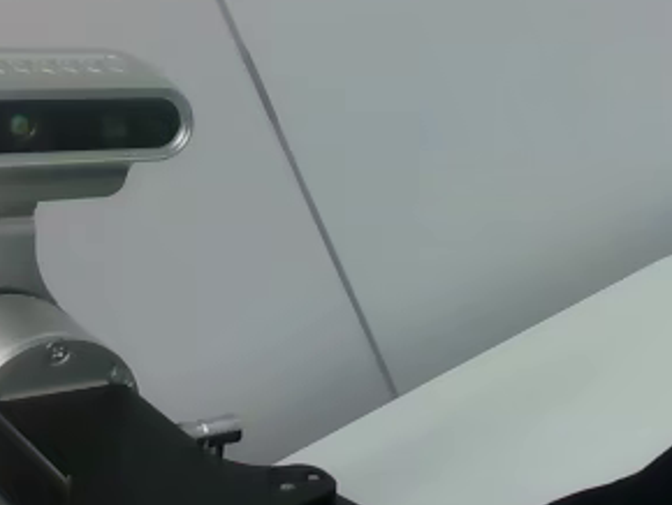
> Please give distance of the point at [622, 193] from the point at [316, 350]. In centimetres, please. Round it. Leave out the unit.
23
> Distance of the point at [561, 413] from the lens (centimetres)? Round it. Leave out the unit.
74
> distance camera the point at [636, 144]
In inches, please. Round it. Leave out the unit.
37
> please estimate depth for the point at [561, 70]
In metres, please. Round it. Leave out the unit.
0.91
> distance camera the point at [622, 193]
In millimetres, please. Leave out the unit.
939
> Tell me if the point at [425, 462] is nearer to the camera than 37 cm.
No
